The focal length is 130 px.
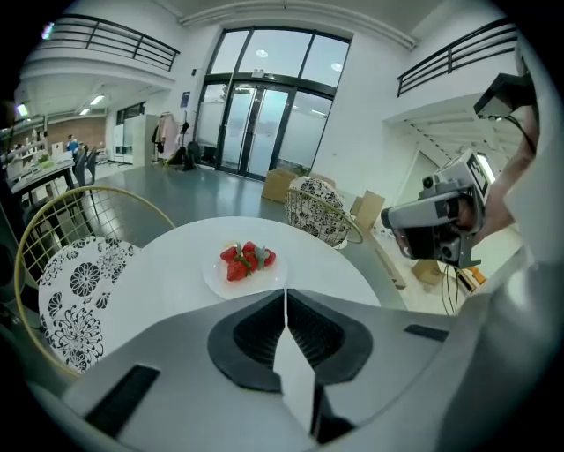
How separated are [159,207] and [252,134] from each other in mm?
2647

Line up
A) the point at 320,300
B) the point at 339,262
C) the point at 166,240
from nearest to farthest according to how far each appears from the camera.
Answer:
the point at 320,300, the point at 166,240, the point at 339,262

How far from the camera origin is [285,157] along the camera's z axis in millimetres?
3121

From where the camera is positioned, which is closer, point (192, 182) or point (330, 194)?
point (330, 194)

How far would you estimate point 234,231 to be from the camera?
324mm

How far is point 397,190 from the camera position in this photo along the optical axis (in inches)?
109.54

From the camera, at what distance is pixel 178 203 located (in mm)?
1697

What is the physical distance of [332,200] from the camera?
1.702 ft

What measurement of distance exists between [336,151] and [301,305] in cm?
330.2

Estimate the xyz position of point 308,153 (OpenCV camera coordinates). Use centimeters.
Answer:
(60.6, -174.4, 300.2)

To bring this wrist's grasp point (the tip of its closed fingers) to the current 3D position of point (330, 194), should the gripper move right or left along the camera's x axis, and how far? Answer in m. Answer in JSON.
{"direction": "right", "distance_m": 0.180}

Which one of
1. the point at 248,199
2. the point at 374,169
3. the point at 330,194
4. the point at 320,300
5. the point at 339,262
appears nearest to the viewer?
the point at 320,300

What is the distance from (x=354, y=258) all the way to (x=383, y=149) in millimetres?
2662

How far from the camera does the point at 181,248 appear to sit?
0.744 ft

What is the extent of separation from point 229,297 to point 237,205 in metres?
2.086

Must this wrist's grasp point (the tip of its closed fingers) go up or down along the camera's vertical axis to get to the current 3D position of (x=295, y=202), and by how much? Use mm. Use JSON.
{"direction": "up", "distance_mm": 166}

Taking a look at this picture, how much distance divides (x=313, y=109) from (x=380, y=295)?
3.768 m

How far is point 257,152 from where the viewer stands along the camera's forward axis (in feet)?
10.238

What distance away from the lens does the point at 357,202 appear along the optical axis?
301.9 cm

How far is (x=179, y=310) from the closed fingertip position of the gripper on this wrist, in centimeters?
16.7

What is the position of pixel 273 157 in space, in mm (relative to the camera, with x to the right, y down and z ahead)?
(-261, -1687, 3145)

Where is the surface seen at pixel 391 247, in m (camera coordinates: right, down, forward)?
(2.581, 0.553, 2.672)

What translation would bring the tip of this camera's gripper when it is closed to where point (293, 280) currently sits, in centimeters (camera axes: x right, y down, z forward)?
(1.1, 5.2, 13.1)

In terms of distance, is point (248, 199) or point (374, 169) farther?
point (374, 169)

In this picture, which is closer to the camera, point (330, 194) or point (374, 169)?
point (330, 194)

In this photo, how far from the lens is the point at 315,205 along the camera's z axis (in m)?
0.585

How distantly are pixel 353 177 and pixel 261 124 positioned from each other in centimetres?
256.9
